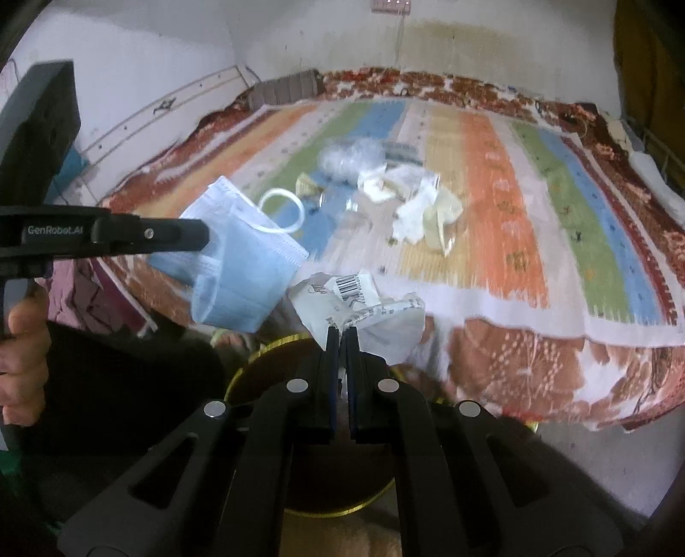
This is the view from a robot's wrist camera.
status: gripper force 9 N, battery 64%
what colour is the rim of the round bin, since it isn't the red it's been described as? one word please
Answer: yellow
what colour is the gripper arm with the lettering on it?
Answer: the gripper arm with the lettering is black.
What is the depth value of the crumpled light-blue face mask at (240, 266) in cm? Just the number.
Answer: 14.1
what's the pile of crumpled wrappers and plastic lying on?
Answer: a striped cover on a bed
From the gold-rimmed round bin at (274, 347), how far is the crumpled light-blue face mask at (240, 266) in cm? Just the number.
Answer: 23.4
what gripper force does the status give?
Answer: the gripper force is 9 N.
